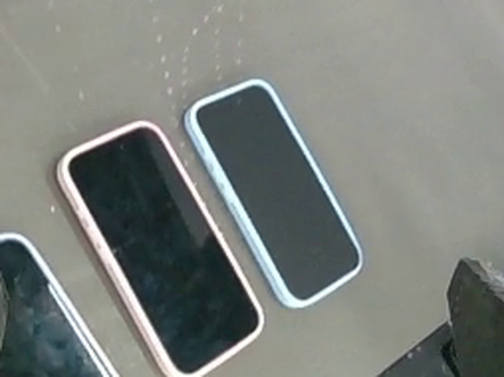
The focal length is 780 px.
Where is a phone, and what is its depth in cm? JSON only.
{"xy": [193, 306], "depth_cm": 46.3}
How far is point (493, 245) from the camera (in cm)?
62.9
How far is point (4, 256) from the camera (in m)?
0.419
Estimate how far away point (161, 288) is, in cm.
45.6
